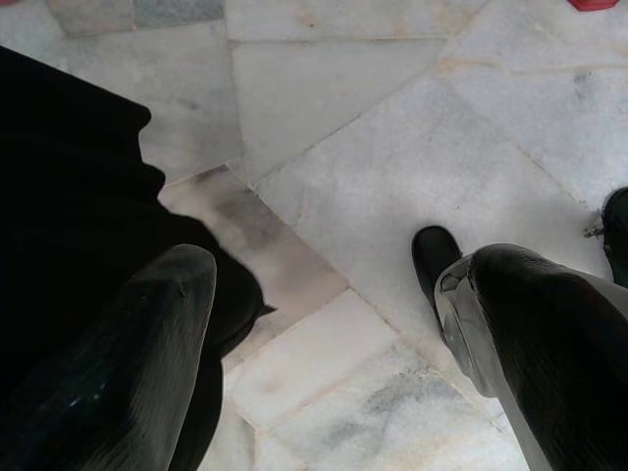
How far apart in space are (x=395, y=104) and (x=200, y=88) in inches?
12.90

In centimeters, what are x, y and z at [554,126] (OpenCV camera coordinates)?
(34.6, -16.0, 58.5)

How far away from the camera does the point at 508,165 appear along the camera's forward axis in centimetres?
59.8

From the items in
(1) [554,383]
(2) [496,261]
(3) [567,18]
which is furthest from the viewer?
(3) [567,18]

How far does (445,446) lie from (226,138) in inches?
24.03

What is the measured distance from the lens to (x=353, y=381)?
651 mm

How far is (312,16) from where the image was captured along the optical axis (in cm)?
63.5

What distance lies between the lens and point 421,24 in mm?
608

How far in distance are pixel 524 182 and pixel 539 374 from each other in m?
0.598

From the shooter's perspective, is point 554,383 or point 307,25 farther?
point 307,25

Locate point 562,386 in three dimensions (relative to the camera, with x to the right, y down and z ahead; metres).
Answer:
(0.039, 0.024, 0.065)

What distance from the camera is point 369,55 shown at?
2.043 feet

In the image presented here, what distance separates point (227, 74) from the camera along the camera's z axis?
2.190 feet

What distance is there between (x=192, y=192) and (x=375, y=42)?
38.6cm

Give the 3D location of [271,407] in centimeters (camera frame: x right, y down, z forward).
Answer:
(-7.9, 29.3, 68.5)

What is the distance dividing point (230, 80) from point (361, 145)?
9.70 inches

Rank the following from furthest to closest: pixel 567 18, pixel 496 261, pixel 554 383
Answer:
pixel 567 18 → pixel 496 261 → pixel 554 383

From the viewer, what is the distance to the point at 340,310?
2.130 feet

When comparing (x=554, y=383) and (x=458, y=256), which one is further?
(x=458, y=256)

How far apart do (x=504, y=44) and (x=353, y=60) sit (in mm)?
223

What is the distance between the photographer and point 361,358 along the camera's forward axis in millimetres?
646

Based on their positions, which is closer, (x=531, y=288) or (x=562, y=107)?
(x=531, y=288)

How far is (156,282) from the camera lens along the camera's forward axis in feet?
0.237
